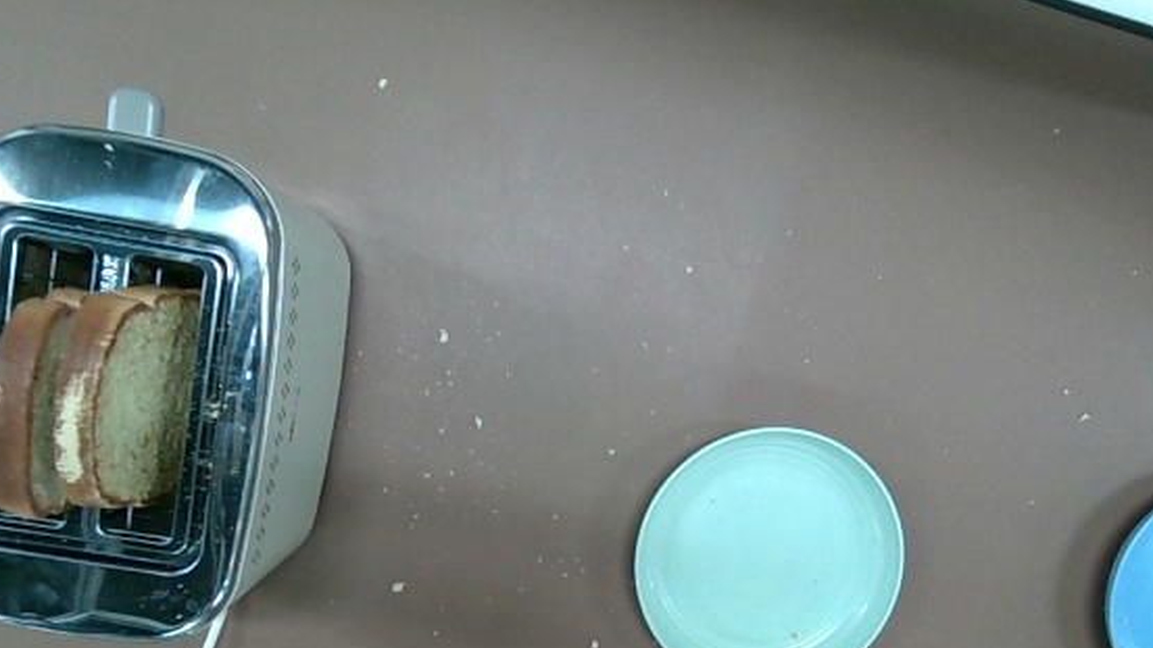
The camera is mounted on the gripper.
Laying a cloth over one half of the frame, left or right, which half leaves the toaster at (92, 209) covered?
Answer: left
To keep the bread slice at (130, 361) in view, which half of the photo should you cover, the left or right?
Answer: right
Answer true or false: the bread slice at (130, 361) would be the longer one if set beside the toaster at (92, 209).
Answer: false
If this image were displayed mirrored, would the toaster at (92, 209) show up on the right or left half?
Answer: right
